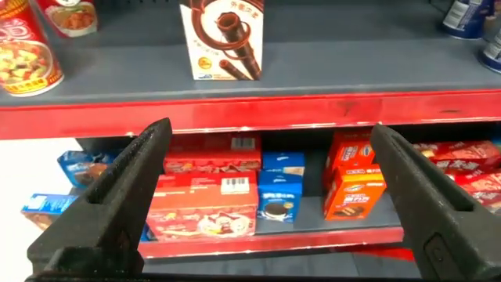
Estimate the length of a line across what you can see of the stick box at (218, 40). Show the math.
Physical size ≈ 8.5 cm
Opposite edges: (186, 40), (262, 40)
Size in the image = 262 − 186 = 76 px
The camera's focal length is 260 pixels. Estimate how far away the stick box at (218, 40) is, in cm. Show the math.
Distance from the camera = focal length × physical size ÷ size in the image = 260 × 8.5 ÷ 76 = 29.1 cm
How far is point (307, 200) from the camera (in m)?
0.68
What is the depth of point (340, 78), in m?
0.33
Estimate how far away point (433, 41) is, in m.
0.40
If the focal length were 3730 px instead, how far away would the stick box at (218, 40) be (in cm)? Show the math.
Distance from the camera = focal length × physical size ÷ size in the image = 3730 × 8.5 ÷ 76 = 417.2 cm
